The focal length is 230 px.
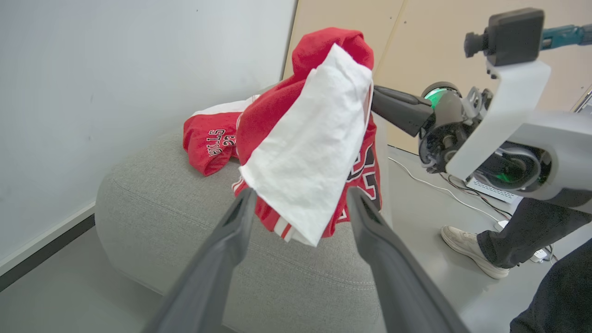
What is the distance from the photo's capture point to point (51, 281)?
0.499m

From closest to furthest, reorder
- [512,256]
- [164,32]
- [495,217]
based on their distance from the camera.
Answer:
[164,32] → [512,256] → [495,217]

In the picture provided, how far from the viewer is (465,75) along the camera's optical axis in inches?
47.23

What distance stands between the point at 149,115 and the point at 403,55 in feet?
4.299

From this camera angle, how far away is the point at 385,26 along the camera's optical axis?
122.2 cm

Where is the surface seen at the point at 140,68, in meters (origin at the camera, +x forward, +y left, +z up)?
(0.601, 0.427, 0.296)

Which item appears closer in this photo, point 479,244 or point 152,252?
point 152,252

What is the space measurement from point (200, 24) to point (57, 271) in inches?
31.97

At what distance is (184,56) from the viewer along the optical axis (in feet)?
2.371

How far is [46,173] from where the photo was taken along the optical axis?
47.9 centimetres

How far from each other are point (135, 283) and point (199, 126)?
44.9cm

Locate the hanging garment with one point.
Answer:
(310,139)

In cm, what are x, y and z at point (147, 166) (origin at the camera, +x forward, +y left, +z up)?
(39.7, 26.5, 1.8)

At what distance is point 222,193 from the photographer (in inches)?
15.04

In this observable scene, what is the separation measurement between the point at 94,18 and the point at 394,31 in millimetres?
1323

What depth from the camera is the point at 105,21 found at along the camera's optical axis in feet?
1.557

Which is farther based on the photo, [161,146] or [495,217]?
[495,217]

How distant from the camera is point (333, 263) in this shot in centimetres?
34.5
